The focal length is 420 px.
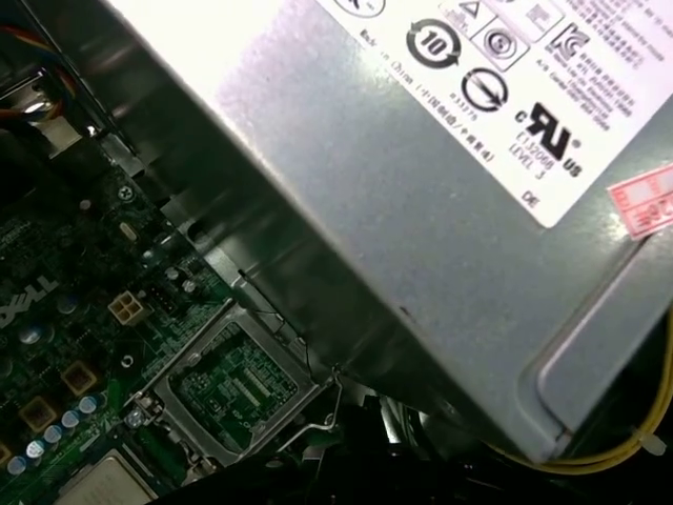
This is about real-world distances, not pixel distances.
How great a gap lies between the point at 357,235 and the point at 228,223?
0.065m

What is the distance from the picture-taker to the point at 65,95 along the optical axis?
0.132m

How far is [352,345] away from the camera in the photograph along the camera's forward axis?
0.270 ft

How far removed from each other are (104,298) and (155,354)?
31 millimetres

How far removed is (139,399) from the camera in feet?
0.530

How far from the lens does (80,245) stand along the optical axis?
17.4cm

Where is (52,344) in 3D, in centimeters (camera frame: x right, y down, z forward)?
(-11.4, 3.5, 16.5)

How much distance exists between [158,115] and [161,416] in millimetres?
134

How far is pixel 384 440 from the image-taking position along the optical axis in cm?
11.9

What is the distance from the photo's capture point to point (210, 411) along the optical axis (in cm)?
16.9

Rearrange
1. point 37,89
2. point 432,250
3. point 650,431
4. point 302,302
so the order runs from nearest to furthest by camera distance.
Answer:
point 432,250, point 302,302, point 650,431, point 37,89

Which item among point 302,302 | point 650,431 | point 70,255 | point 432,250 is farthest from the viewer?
point 70,255

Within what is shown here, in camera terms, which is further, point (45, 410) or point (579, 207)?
point (45, 410)

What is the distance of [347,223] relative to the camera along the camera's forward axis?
0.144 feet

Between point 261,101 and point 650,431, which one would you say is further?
point 650,431

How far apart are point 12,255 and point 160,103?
15.5cm

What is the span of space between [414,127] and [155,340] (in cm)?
15.8

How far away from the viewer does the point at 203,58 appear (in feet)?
0.149

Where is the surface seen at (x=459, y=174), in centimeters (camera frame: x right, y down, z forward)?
(1.4, -0.9, 4.7)

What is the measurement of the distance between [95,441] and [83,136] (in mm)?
118

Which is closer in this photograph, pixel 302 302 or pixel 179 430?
pixel 302 302

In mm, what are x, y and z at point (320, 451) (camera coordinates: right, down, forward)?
(-5, 52, 111)

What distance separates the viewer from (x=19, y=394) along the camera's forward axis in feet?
0.524
